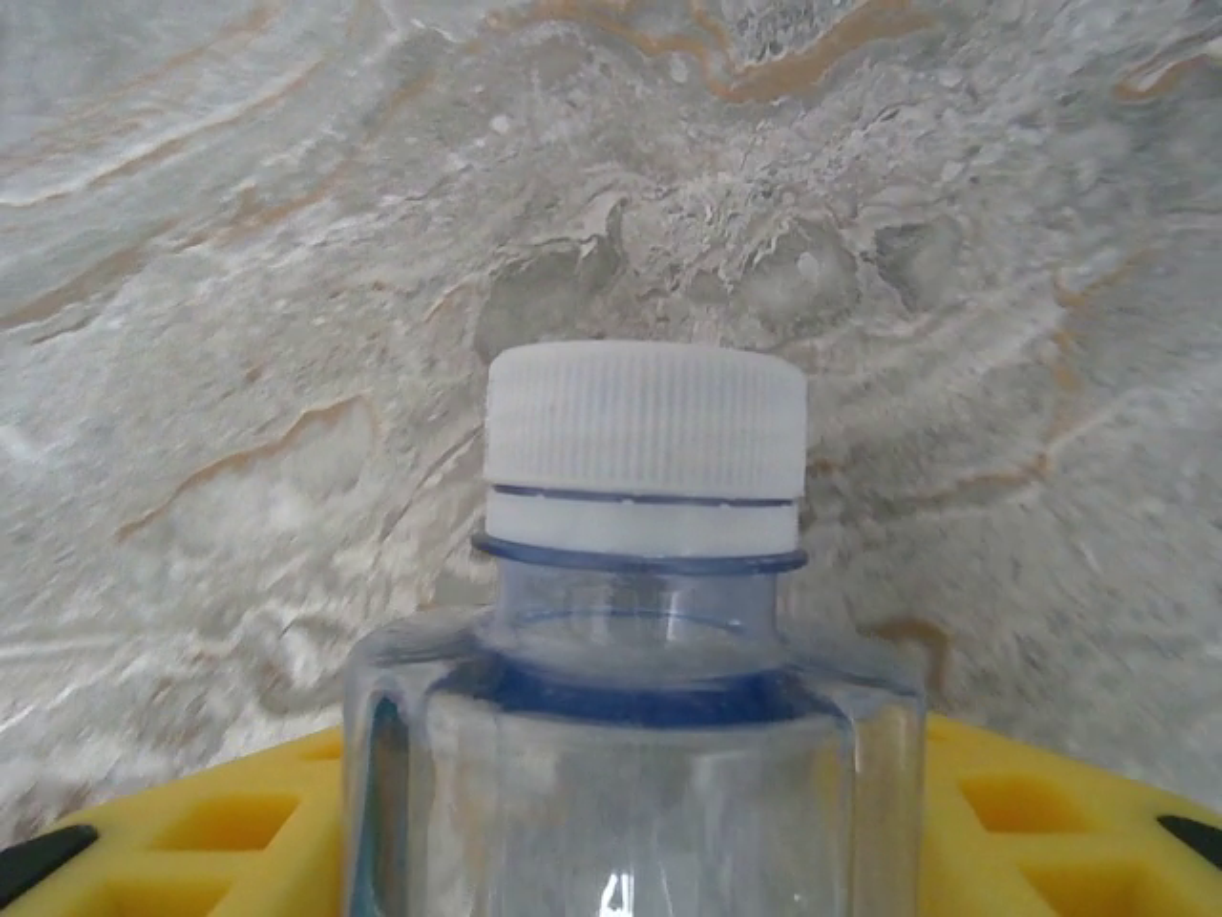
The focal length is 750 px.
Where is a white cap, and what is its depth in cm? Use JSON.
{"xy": [694, 425], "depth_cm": 7.3}
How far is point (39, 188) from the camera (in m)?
0.172
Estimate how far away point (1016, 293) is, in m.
0.103
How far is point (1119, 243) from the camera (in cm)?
9.9
